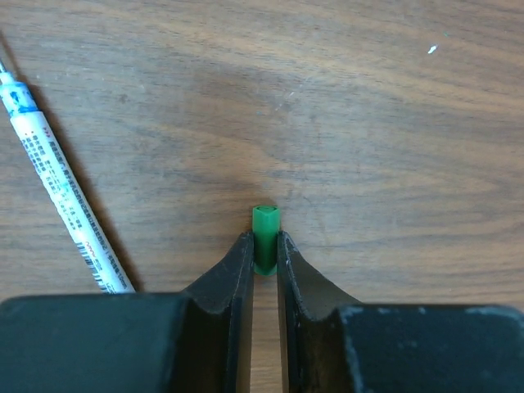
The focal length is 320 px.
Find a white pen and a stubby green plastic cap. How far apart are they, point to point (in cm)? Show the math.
White pen: pixel (31, 127), depth ≈ 12.0 cm
Stubby green plastic cap: pixel (266, 216), depth ≈ 13.7 cm
Gap across the image ≈ 9.5 cm
Depth gap = 13.7 - 12.0 = 1.7 cm
Distance = sqrt(gap across the image^2 + depth gap^2) = sqrt(9.5^2 + 1.7^2) = 9.7 cm
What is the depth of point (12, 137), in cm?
12.9
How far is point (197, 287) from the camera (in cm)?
8.5
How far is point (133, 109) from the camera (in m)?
0.131
